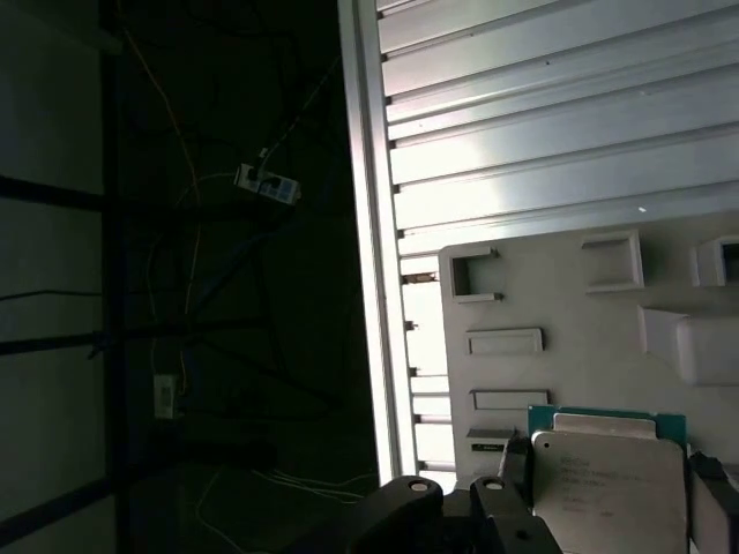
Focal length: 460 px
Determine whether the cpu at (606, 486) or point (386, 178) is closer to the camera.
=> Going with the cpu at (606, 486).
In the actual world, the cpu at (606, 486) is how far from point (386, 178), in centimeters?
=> Looks like 30.0 cm.
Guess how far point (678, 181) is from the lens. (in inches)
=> Point (678, 181) sits about 12.2 in away.
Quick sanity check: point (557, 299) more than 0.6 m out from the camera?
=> no
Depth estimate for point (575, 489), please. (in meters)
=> 0.147 m from the camera.
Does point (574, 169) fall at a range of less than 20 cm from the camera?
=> no
